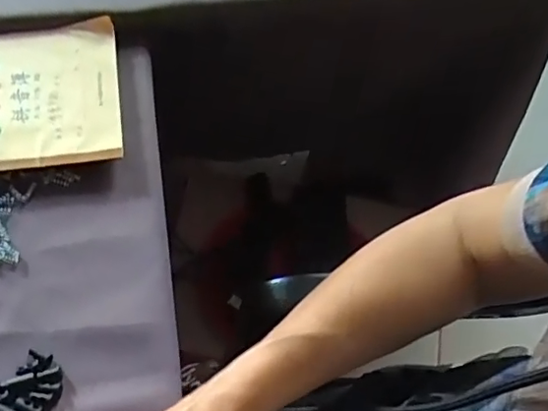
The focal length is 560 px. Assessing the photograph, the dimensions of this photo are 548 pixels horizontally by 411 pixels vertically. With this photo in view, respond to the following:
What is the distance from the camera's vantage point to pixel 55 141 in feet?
1.39

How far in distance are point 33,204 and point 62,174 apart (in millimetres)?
32

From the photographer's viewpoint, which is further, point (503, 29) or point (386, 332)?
point (503, 29)

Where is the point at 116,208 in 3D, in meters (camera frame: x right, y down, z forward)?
(-0.119, 0.003, 0.411)

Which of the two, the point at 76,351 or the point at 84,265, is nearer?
the point at 76,351

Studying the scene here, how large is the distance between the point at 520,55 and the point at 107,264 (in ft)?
1.58

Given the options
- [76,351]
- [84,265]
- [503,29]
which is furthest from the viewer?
[503,29]

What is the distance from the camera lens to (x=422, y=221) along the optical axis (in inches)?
15.26

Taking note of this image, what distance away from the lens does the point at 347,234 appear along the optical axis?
0.85 metres

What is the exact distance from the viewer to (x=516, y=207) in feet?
1.20

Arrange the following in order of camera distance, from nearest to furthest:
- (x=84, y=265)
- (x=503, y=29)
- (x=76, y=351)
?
(x=76, y=351) → (x=84, y=265) → (x=503, y=29)

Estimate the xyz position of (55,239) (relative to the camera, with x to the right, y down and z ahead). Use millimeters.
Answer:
(-160, 24, 389)

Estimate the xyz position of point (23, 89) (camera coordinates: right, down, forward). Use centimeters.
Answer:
(-20.6, -9.4, 44.9)

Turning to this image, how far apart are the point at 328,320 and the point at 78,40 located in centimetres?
32.2

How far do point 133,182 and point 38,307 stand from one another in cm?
12.1

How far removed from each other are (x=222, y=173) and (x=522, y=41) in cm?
36.5

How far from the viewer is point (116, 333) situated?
355 mm

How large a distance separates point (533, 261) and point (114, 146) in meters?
0.29

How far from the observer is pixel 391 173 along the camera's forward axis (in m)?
0.84

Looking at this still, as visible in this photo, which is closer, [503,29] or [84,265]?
[84,265]

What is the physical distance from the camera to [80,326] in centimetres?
35.4

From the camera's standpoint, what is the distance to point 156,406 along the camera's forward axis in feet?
1.09

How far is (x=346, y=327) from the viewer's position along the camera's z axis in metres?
0.34
